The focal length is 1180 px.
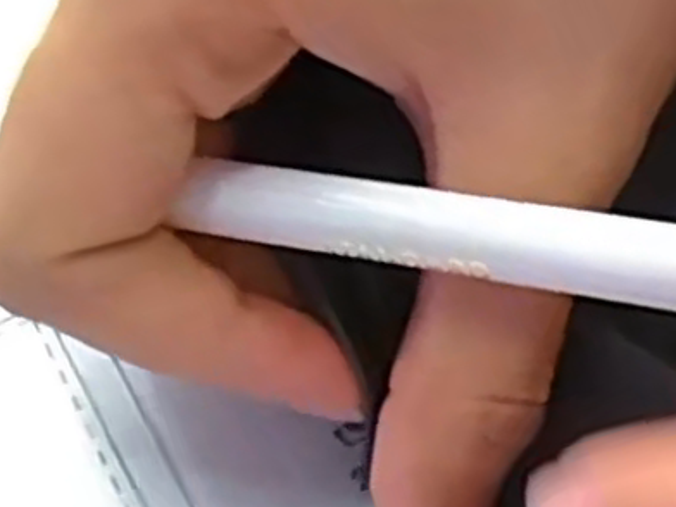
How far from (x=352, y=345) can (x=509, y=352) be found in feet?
0.07

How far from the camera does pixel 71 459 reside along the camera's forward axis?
164mm

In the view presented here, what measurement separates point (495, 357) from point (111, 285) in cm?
4.5

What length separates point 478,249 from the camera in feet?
0.43

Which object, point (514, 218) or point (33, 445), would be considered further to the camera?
point (33, 445)

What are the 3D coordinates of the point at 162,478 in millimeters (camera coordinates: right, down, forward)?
(-24, 31, 161)

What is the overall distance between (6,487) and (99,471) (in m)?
0.01

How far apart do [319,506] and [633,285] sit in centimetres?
5.7

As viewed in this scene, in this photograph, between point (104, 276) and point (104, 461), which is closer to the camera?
point (104, 276)

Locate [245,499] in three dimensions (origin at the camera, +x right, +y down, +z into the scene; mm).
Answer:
(-13, 33, 160)

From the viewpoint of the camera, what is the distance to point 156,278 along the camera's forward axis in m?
0.13

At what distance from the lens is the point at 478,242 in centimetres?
13.1

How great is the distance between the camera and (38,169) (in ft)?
0.42

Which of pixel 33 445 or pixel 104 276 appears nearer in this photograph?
pixel 104 276

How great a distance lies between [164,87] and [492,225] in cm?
3.9

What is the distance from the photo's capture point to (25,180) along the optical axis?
129 millimetres

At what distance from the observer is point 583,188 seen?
0.14 m

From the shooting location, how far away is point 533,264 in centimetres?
12.9

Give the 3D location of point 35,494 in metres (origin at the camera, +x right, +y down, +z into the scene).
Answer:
(-0.041, 0.033, 0.162)

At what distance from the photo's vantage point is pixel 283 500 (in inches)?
6.30
